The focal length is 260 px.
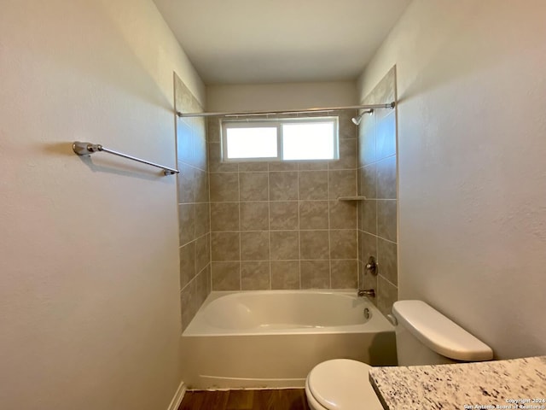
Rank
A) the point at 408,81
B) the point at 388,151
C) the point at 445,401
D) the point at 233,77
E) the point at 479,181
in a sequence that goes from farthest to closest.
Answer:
the point at 233,77, the point at 388,151, the point at 408,81, the point at 479,181, the point at 445,401

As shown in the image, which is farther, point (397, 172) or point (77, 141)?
point (397, 172)

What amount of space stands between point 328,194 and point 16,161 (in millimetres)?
2213

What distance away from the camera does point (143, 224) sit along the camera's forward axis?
1304mm

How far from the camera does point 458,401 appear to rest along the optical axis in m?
0.60

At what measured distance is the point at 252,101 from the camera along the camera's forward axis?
2.54 m

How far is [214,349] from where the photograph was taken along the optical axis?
179cm

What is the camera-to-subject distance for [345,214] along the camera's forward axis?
8.34 feet

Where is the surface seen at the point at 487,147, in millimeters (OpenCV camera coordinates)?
(759, -204, 936)

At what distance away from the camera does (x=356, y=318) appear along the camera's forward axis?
89.4 inches

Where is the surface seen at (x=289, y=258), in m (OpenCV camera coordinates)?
(0.16, 0.52, 2.58)

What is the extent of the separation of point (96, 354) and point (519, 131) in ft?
5.23

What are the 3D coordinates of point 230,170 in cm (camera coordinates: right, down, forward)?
(-41, -33, 256)

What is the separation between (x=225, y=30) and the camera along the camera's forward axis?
5.63 feet

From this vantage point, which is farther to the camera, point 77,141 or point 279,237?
point 279,237

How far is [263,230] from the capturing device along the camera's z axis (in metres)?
2.58

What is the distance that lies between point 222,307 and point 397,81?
221cm

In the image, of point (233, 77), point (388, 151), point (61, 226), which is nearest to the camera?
point (61, 226)

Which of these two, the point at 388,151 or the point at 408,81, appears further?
the point at 388,151

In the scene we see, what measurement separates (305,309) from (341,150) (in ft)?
5.08

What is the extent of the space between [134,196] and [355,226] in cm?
196

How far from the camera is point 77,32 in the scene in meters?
0.89

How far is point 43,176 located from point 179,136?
1.15 metres
